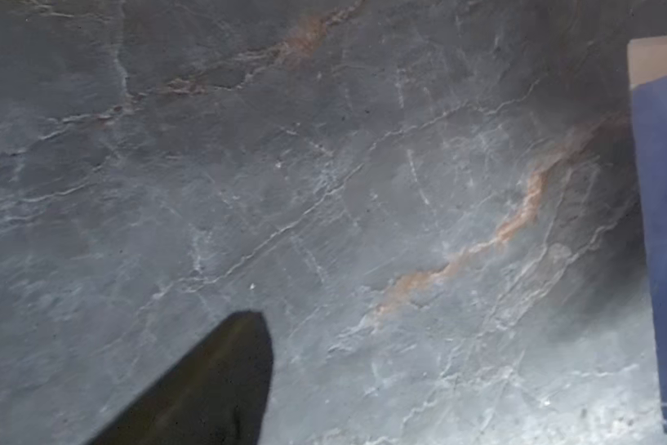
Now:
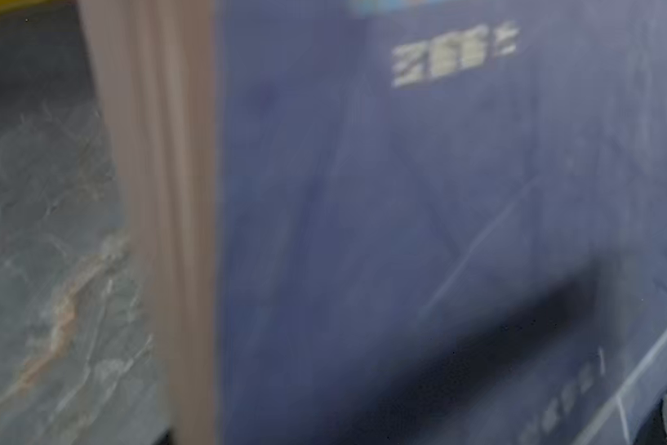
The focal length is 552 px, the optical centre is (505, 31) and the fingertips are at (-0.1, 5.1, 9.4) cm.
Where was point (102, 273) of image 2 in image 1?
[564, 161]
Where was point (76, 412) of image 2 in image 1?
[533, 282]
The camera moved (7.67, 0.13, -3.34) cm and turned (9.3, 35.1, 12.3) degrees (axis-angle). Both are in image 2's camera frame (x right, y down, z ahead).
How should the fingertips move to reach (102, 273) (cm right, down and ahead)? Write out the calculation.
Same point in image 1: (564, 161)
Lens distortion: small
With the camera's turn undone = (564, 161) rotated by (-9.3, -35.1, -12.3) degrees = (240, 307)
Disparity in x = 240 − 102 = 138 px
Pixels from centre = 240 − 505 = -265 px
Depth = (focal length × move right − pixels from centre × move ahead) / disparity = (552 × 7.67 − (-265) × (-3.34)) / 138 = (4233.84 − 885.1) / 138 = 3348.74 / 138 = 24.3 cm
Right of the camera ≈ -17.9 cm
Down from the camera ≈ 10.0 cm
From the fingertips = (right, down, depth) − fingertips = (-17.9, 10.0, 24.3) − (-0.1, 5.1, 9.4) = (-17.8, 4.9, 14.9) cm
Between the fingers? no
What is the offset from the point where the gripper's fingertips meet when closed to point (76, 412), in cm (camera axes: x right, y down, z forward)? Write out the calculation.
Same point in image 1: (533, 282)
Lens distortion: small
With the camera's turn undone = (533, 282) rotated by (-9.3, -35.1, -12.3) degrees = (229, 478)
Disparity in x = 229 − 76 = 153 px
Pixels from centre = 229 − 505 = -276 px
Depth = (focal length × move right − pixels from centre × move ahead) / disparity = (552 × 7.67 − (-276) × (-3.34)) / 153 = (4233.84 − 921.84) / 153 = 3312 / 153 = 21.6 cm
Right of the camera ≈ -16.9 cm
Down from the camera ≈ 14.0 cm
From the fingertips = (right, down, depth) − fingertips = (-16.9, 14.0, 21.6) − (-0.1, 5.1, 9.4) = (-16.8, 8.9, 12.2) cm
Between the fingers? no
